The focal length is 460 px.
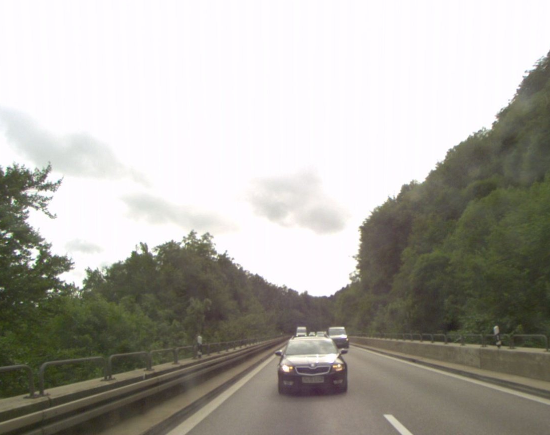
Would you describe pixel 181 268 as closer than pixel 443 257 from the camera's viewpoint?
No

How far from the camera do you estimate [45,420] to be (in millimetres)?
5147

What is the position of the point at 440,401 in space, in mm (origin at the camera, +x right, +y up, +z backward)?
(3816, -4119, -9611)

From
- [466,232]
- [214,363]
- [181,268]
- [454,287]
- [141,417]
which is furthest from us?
[181,268]

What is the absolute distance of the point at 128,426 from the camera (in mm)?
7318

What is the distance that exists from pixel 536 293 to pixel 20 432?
2337 centimetres

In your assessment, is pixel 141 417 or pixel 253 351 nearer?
pixel 141 417

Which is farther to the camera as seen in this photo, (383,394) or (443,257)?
(443,257)

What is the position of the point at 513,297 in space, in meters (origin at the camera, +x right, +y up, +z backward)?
(12.53, -4.08, -23.01)

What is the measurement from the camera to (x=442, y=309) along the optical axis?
4475cm

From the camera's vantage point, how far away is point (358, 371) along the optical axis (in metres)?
17.6

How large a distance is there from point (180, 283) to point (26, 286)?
45.2m

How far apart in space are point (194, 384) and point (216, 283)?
187ft

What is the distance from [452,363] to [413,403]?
8374 mm

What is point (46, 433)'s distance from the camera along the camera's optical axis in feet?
15.9

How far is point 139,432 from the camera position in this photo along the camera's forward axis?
22.7ft

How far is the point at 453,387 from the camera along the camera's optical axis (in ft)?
39.5

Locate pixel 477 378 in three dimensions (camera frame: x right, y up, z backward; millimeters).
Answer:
(6143, -4714, -12777)

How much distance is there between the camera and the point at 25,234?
41.6ft

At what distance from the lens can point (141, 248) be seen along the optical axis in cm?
5982

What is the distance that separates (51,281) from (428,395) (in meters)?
11.5

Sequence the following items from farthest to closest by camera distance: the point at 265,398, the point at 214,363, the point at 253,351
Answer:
the point at 253,351, the point at 214,363, the point at 265,398

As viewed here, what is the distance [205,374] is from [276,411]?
422 centimetres
